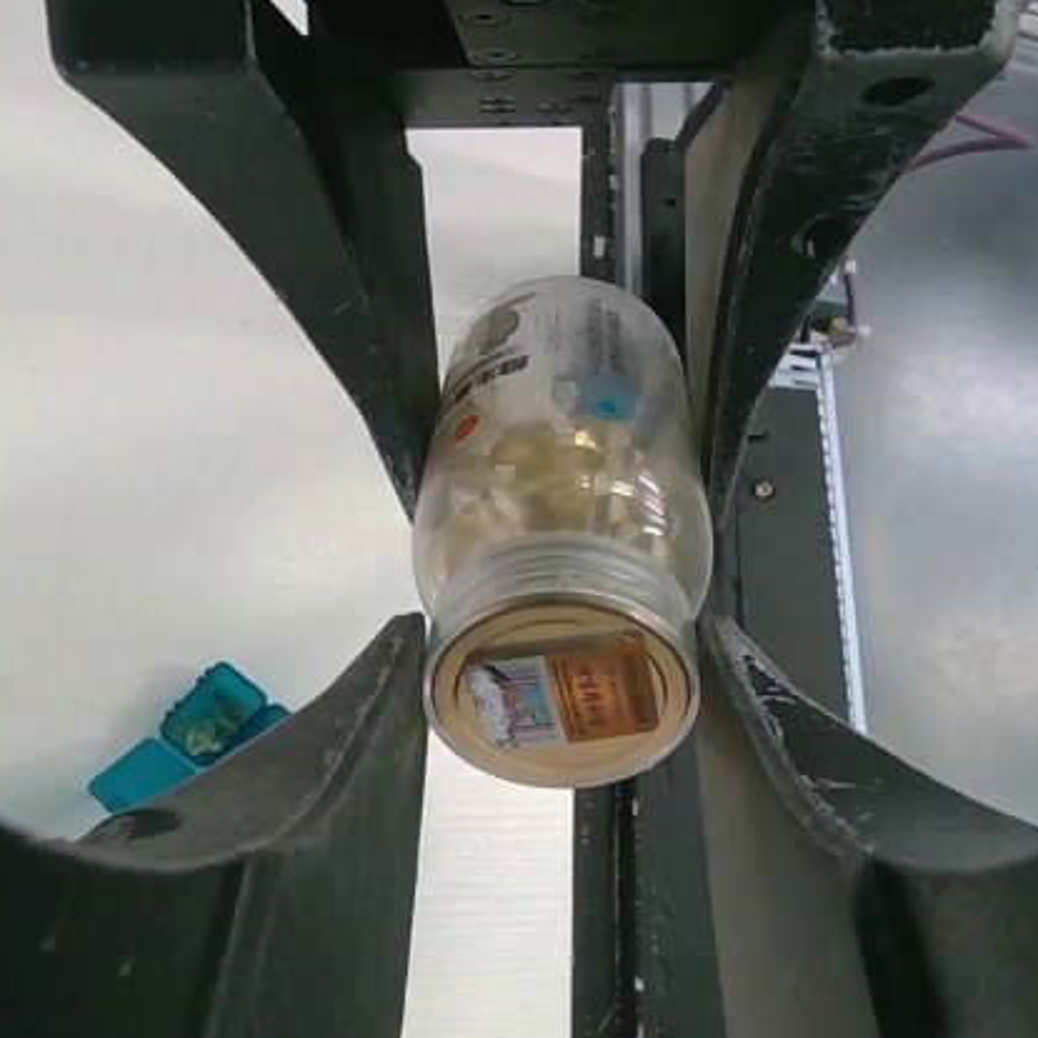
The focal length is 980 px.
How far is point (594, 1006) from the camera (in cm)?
43.2
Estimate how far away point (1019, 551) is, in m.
0.579
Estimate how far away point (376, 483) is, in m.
0.483
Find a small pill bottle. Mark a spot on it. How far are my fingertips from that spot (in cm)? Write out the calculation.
Where the fingertips would meet: pixel (571, 639), depth ~ 14.9 cm
Small pill bottle: pixel (561, 526), depth ~ 14.2 cm
Ahead = object depth - fingertip depth = 14.2 - 14.9 = -0.7 cm
Right of the fingertips ~ -0.1 cm
Down from the fingertips ~ -1.7 cm
Distance = sqrt(ahead**2 + right**2 + down**2) = sqrt((-0.7)**2 + (-0.1)**2 + (-1.7)**2) = 1.8 cm
